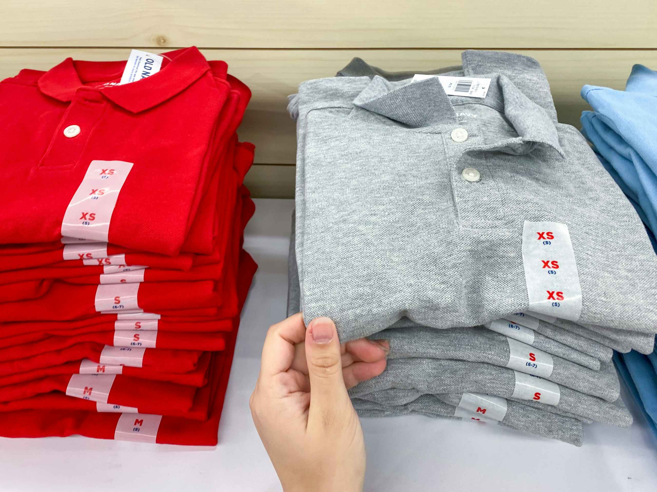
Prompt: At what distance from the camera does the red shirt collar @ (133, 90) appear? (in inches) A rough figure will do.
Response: 18 inches.

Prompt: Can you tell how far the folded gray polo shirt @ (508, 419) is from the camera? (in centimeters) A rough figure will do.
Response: 42 centimeters.

